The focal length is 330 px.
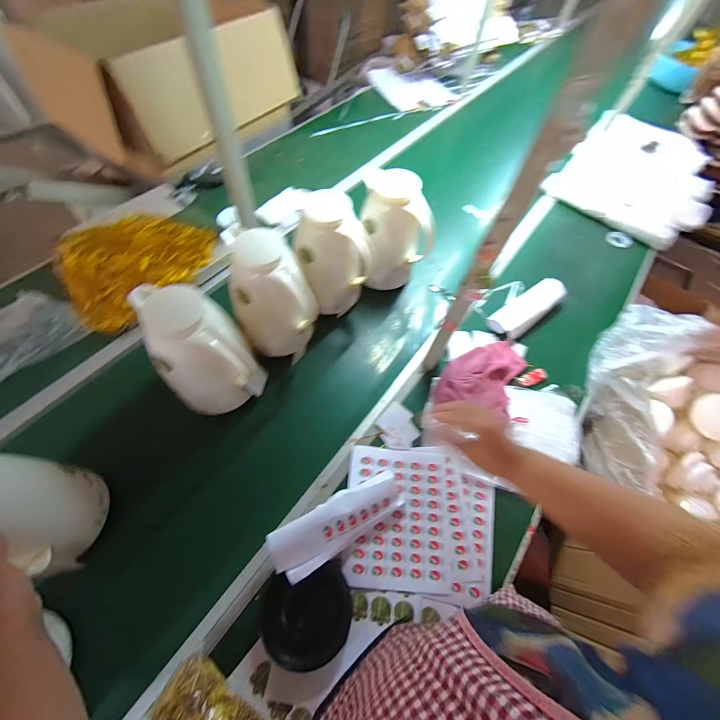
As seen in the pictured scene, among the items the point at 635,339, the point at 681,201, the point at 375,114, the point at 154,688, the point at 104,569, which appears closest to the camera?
the point at 154,688

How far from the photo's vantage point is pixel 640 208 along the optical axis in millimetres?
1050

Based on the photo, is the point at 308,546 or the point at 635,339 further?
the point at 635,339

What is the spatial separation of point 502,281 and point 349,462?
2.179 ft

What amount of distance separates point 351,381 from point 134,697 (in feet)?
1.969

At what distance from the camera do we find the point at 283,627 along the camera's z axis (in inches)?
19.70

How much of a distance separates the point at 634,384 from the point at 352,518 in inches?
24.41

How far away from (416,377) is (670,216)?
3.342 feet

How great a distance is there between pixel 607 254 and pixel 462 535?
3.205 ft

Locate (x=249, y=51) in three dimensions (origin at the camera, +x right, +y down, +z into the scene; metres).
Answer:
(-0.352, -0.988, 1.042)

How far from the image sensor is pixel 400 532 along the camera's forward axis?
0.582 meters

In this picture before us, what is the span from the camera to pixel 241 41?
101.7 centimetres

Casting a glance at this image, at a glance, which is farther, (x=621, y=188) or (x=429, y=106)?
(x=429, y=106)

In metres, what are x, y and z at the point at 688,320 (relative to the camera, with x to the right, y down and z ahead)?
(0.680, -0.081, 0.674)

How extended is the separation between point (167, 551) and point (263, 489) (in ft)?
0.580

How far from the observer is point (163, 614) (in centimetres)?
51.4

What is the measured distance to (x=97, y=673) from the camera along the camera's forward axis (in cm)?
46.4

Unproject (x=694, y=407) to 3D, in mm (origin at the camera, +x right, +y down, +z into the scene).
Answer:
(691, 98, 672)

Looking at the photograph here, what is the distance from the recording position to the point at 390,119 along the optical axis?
1.316 m

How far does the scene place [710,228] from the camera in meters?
1.654

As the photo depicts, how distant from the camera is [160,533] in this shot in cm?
55.7

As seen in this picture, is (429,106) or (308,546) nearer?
(308,546)

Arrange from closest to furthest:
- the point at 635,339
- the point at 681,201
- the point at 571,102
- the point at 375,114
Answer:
the point at 571,102, the point at 635,339, the point at 681,201, the point at 375,114
